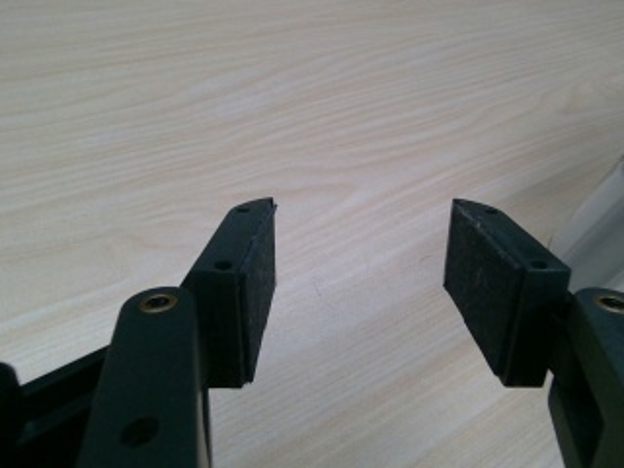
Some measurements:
**What's the camera depth reading for the spot at pixel [59, 287]? Answer in centimetres.**
18.8

**What's the camera depth reading for the spot at pixel [476, 420]? Answer in centimetres.**
16.9

**What's the camera depth reading for the spot at pixel [500, 289]? Answer in centimetres.**
8.3

**What's the camera depth reading for the spot at pixel [211, 209]? Answer in centimetres.**
22.3

**What's the camera depth reading for the spot at pixel [110, 192]? Answer in centimetres.**
22.4

**What's the camera depth reading for the spot at pixel [578, 77]? Answer in centimetres.**
35.8

